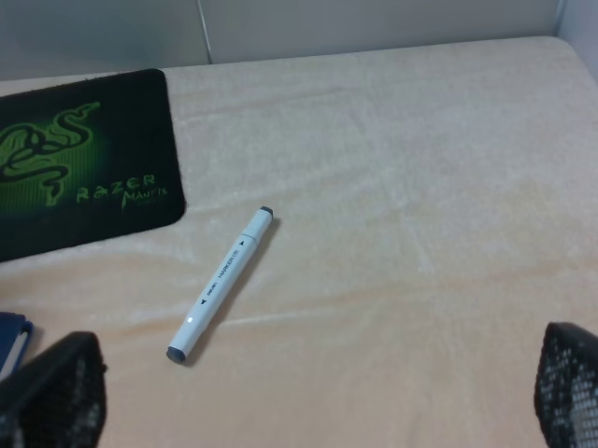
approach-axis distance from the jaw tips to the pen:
26.5 cm
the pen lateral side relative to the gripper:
Left
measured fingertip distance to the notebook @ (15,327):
36.0 cm
